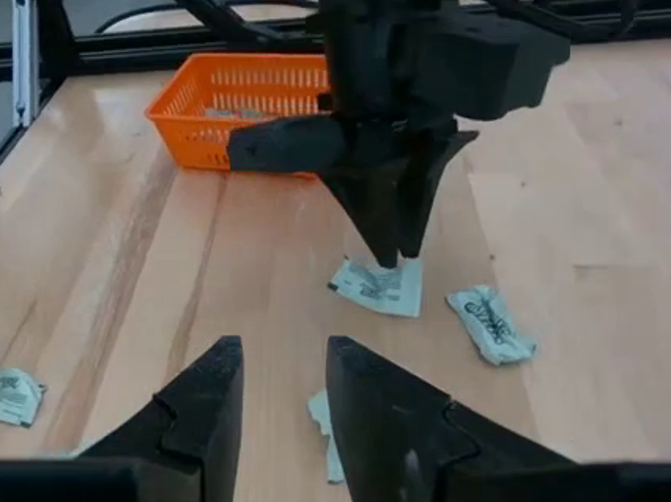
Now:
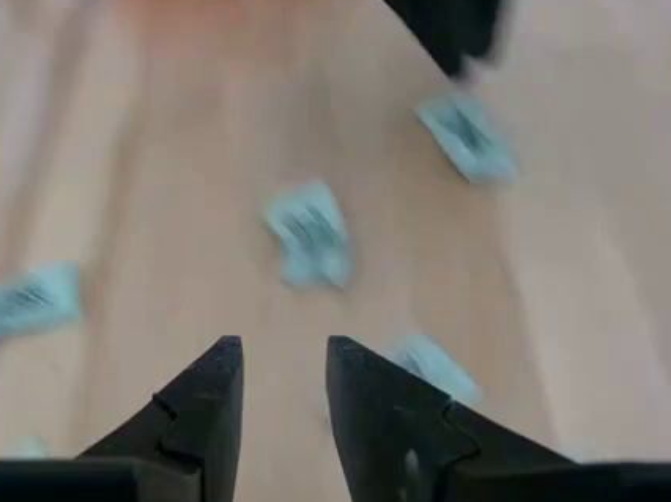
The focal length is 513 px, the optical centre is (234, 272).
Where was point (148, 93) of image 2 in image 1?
[210, 275]
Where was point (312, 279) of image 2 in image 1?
hidden
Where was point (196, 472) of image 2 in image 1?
on the gripper
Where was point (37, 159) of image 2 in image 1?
[106, 331]
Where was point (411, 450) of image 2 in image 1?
on the gripper
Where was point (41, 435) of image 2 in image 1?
out of view
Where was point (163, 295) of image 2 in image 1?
hidden
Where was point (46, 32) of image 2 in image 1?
[123, 212]
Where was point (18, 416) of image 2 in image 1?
out of view
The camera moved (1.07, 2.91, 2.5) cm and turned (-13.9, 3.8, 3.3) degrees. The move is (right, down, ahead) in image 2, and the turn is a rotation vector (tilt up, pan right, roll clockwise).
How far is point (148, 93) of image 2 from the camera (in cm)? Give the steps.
Match in image 1: (210, 275)
Lens distortion: small
Corrected for the turn = (210, 275) rotated by (13.9, -3.8, -3.3) degrees = (171, 150)
Parallax in y = 150 - 93 = 57 px
Pixels from centre = 150 - 272 = -122 px
Depth = (focal length × move down - pixels from centre × move ahead) / parallax = (513 × 2.91 - (-122) × 2.5) / 57 = (1492.83 - (-305)) / 57 = 1797.83 / 57 = 31.5 cm
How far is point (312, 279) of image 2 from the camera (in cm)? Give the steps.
Match in image 1: hidden, so can't triangulate
Estimated depth ≈ 23.4 cm
